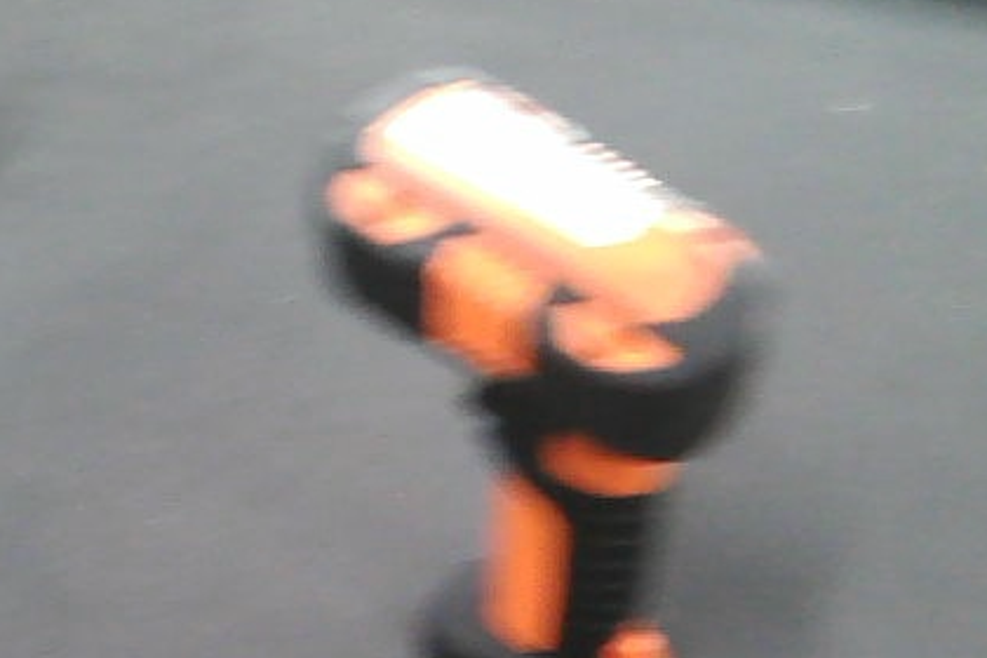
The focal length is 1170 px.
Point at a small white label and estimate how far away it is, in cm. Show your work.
Pixel: (501, 146)
Endpoints: (413, 105), (654, 221)
Span in pixels = √((654 − 413)² + (221 − 105)²) = 267 px
True span ≈ 6.1 cm
Distance = focal length × true span ÷ span in pixels = 1170 × 6.1 ÷ 267 = 26.7 cm
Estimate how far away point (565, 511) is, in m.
0.302
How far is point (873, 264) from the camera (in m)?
0.543
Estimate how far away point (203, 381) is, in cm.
50.2
